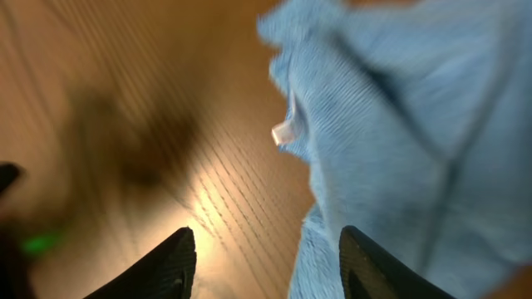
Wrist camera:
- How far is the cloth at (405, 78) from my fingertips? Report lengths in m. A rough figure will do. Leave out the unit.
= 0.15
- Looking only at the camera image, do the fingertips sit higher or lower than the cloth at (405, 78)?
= lower
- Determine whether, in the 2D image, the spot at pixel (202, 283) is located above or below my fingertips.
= below
